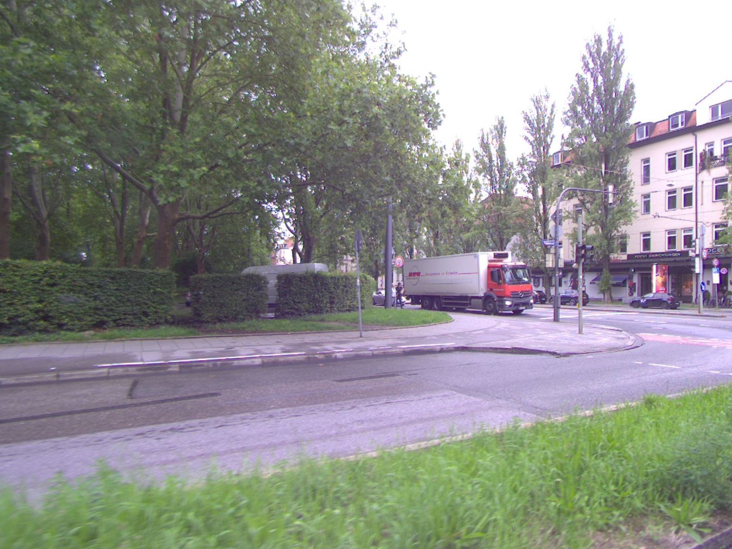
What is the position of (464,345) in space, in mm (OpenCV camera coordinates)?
(2518, 1733, 11652)

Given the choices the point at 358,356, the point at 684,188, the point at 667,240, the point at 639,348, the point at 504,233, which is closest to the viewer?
the point at 358,356

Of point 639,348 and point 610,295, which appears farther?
point 610,295

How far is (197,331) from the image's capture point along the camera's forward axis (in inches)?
499

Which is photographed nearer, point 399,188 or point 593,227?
point 399,188

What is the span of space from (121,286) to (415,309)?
11.3 meters

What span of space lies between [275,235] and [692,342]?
135ft

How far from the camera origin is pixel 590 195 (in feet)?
160

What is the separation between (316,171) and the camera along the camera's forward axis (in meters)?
14.2

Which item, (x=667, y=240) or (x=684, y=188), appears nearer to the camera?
(x=684, y=188)

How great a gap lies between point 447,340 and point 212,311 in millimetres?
7599

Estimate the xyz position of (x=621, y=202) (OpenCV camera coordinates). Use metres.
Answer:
(26.25, -7.08, 46.04)

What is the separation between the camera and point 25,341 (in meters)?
10.9

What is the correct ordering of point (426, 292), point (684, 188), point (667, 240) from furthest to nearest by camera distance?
point (667, 240), point (684, 188), point (426, 292)

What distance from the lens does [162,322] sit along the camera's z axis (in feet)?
45.0

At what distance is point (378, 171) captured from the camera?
11424 mm

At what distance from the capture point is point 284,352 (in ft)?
32.3

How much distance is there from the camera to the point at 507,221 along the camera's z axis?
196 ft

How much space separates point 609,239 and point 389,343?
4631 cm

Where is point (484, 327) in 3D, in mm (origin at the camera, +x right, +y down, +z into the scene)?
(3881, 1647, 14851)

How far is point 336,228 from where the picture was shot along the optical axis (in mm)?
34689

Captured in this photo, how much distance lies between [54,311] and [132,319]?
1846 millimetres

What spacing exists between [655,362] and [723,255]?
43.9 m
